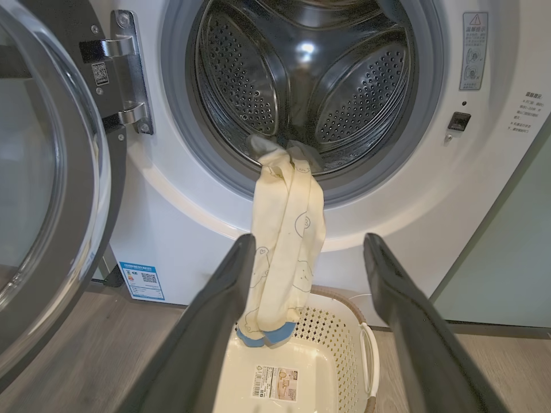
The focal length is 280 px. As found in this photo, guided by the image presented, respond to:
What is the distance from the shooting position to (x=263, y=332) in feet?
1.71

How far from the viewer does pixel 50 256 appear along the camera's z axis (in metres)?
0.28

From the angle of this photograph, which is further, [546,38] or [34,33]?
[546,38]

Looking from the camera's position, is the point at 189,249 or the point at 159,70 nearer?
the point at 159,70

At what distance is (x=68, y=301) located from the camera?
253mm

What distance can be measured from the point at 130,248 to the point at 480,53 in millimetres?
591

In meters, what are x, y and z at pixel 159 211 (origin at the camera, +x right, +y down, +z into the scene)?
(-0.179, 0.008, 0.457)

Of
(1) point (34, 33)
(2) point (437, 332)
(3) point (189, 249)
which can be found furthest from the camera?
(3) point (189, 249)

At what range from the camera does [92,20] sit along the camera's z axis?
10.56 inches

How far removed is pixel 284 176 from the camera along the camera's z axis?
42.5cm

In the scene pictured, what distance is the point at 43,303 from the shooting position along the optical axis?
0.805ft

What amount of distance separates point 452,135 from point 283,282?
1.082 feet

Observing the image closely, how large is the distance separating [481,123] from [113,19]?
438mm

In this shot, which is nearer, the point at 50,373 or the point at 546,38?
the point at 546,38

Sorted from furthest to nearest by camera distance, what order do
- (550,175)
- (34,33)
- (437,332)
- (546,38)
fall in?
(550,175) > (546,38) > (34,33) > (437,332)

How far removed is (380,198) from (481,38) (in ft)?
0.76

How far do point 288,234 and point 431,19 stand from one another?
1.059 ft

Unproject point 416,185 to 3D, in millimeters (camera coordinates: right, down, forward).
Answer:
(203, -29, 384)

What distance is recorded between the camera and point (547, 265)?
42.4 cm

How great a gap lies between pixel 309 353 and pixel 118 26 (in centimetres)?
61.0

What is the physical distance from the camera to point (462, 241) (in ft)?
1.36

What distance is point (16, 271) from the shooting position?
288 millimetres

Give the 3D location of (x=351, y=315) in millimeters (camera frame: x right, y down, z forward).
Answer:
(135, 196, 490)
